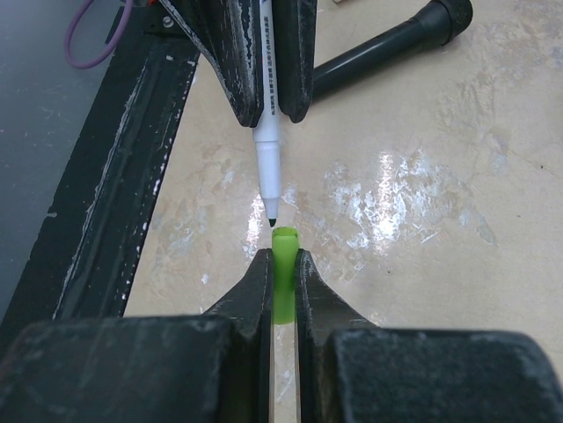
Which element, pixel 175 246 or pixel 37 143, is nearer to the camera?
pixel 175 246

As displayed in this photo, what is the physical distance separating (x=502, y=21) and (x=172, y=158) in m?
0.419

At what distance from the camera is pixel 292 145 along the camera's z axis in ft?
1.223

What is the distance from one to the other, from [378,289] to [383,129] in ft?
0.560

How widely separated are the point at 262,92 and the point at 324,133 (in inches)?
10.78

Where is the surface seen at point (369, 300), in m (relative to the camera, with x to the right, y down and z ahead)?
(0.072, 0.075, 0.310)

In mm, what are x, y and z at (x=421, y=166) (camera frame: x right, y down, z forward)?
(136, -51, 351)

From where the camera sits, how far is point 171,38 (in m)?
0.438

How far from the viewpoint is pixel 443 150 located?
13.99 inches

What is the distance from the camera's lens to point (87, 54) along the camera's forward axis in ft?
1.443

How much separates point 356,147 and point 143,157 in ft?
0.762

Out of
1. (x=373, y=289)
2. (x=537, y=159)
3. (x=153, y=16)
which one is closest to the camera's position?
(x=373, y=289)

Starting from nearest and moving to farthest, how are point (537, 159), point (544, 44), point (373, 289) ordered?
point (373, 289) < point (537, 159) < point (544, 44)

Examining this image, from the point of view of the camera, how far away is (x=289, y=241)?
0.137m

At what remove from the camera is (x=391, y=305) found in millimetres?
307

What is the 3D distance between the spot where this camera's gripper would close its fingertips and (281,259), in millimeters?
13

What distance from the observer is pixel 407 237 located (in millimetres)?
327

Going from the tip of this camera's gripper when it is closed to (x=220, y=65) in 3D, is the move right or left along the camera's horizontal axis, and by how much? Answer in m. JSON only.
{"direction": "left", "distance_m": 0.022}

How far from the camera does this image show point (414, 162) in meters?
0.353

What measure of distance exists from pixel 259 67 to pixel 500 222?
30.8 centimetres

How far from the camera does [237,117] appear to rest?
0.375 ft

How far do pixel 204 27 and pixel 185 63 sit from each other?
1.120 feet

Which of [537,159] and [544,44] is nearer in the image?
[537,159]

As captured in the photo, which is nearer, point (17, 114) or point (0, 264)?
point (0, 264)

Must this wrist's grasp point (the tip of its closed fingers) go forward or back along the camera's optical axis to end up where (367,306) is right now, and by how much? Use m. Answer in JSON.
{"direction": "forward", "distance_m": 0.159}

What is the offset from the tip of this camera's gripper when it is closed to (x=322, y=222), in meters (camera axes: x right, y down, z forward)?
(0.035, -0.012, 0.190)

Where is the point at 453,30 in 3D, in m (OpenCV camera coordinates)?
(0.180, -0.203, 0.372)
